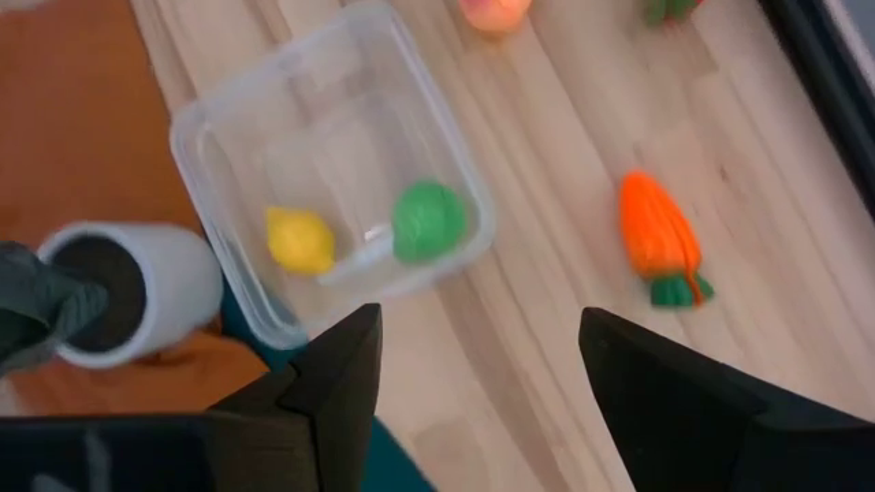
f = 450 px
Direction to move the gripper sideways, away from the orange carrot: left.
Horizontally, the gripper falls on this side of the container at pixel column 317, row 134 in the photo: right
The way the yellow lemon-shaped fruit at pixel column 298, row 233 must go, vertically in the frame, to land at the container at pixel column 317, row 134 is up.
The yellow lemon-shaped fruit at pixel column 298, row 233, as compared with the orange carrot, is found further to the left in the image.
In image terms, the vertical direction the container at pixel column 317, row 134 must move to reach the orange carrot is down.
